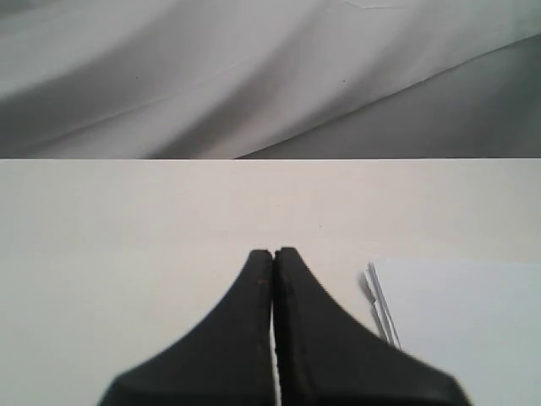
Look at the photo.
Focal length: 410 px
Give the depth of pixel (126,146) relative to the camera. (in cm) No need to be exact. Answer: around 96 centimetres
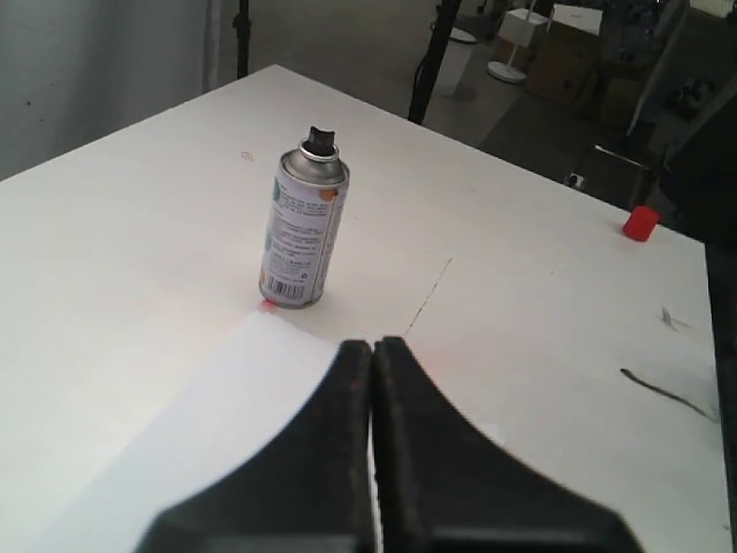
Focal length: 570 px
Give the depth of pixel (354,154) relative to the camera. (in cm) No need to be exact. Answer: around 77 centimetres
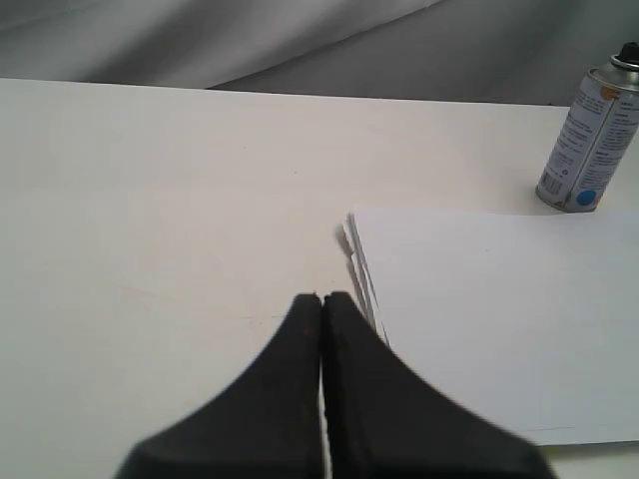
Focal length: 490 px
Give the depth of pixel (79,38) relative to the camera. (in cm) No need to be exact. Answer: around 85 centimetres
